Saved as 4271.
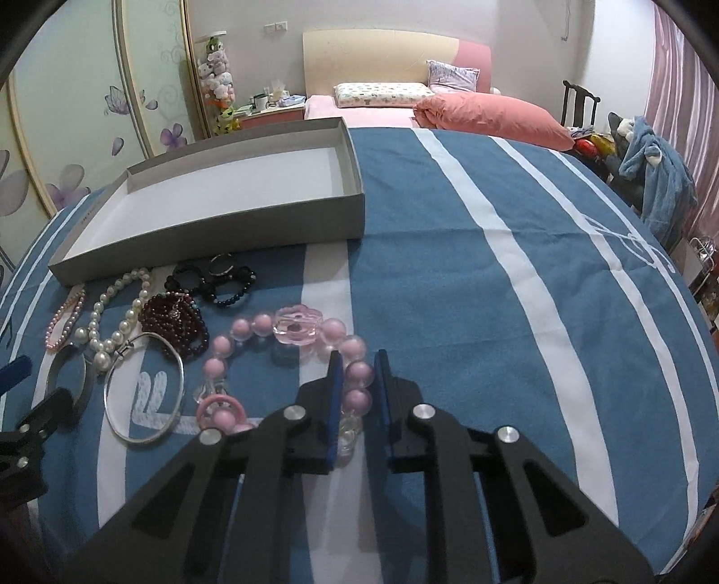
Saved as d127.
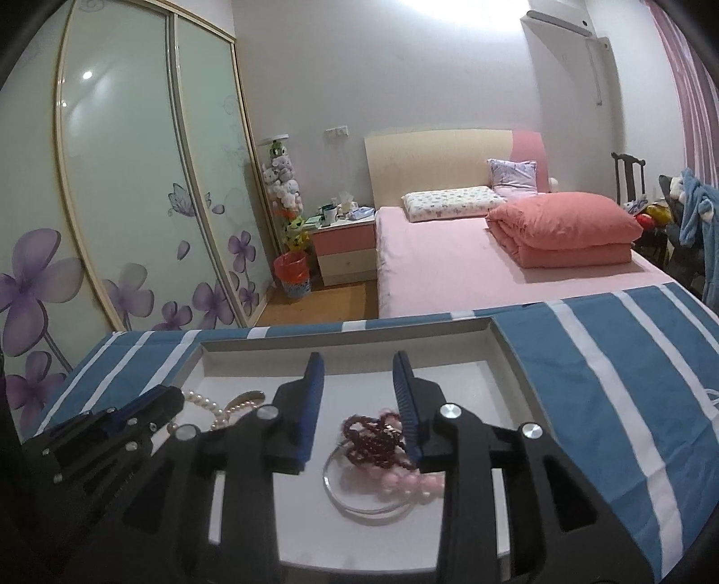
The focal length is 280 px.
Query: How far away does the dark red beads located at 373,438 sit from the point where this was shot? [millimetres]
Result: The camera is 171 mm from the dark red beads located at 373,438.
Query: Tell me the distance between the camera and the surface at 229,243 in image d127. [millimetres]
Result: 1573 mm or so.
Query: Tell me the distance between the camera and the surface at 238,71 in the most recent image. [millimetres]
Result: Somewhere near 1531 mm.
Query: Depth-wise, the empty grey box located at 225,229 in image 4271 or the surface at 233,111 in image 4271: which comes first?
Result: Pretty sure it's the empty grey box located at 225,229 in image 4271.
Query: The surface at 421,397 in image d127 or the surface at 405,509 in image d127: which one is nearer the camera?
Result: Pretty sure it's the surface at 421,397 in image d127.
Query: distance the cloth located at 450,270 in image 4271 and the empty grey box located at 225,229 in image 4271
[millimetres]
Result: That's roughly 145 mm.
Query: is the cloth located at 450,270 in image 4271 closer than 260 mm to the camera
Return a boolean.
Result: True
